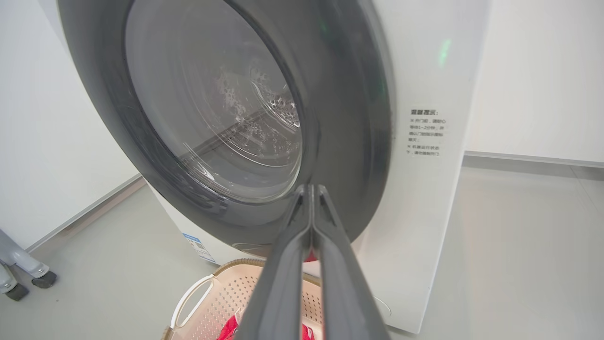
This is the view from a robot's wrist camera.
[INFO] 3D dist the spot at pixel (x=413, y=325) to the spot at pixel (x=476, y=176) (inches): 22.1
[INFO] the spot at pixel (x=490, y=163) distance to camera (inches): 27.8
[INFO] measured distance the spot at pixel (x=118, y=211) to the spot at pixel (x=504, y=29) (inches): 52.9
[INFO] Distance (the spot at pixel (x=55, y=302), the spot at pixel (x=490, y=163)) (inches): 51.6
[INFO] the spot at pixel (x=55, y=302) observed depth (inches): 23.3
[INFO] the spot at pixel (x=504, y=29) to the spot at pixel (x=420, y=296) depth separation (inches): 7.8
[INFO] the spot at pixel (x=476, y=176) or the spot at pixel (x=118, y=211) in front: spot at pixel (x=476, y=176)
